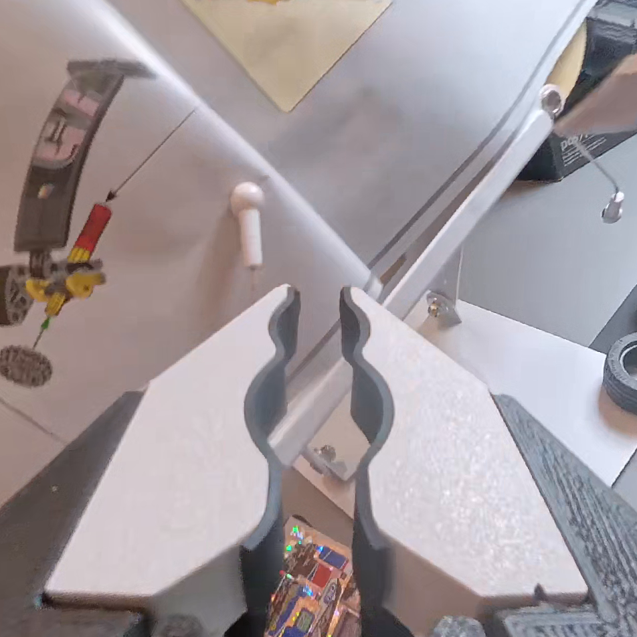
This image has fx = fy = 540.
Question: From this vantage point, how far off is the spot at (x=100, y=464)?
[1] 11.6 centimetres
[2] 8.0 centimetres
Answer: 2

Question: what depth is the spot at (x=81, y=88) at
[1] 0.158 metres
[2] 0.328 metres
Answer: 1

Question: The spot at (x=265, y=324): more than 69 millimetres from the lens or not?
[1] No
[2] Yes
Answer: 2

